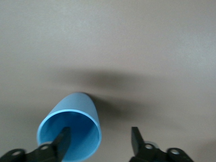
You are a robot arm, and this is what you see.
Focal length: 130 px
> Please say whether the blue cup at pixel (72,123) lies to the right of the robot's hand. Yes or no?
no
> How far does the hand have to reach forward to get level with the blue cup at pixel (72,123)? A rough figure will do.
approximately 7 cm
